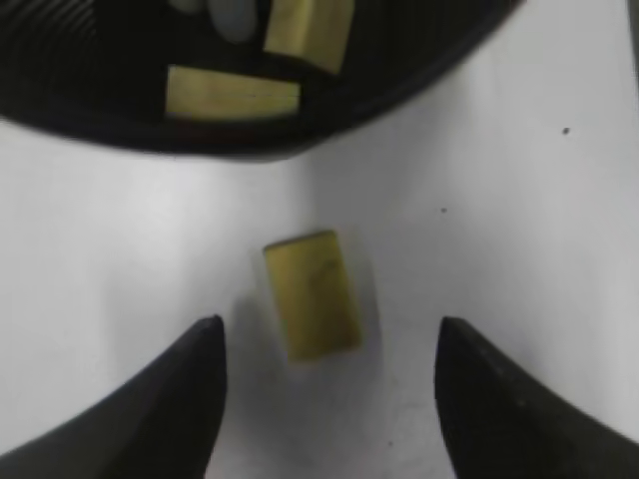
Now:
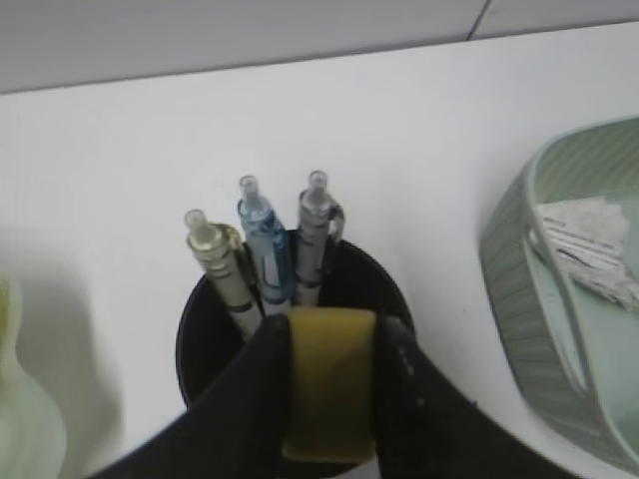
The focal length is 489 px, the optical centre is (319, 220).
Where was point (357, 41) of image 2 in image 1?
out of view
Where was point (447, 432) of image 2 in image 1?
on the gripper
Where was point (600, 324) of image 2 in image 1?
out of view
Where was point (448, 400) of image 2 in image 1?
on the gripper
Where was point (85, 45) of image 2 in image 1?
out of view
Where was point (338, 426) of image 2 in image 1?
moved
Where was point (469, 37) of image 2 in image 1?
out of view
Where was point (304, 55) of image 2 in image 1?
out of view
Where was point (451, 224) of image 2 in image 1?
out of view
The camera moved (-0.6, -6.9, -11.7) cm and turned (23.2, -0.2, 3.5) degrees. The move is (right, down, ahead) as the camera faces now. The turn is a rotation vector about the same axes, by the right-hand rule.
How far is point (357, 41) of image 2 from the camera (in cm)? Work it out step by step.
In image 1: out of view, so can't triangulate
Estimated depth ≈ 32.2 cm
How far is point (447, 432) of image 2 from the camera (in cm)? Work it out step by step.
In image 1: it moves with the camera, so can't triangulate
Estimated depth ≈ 7.2 cm
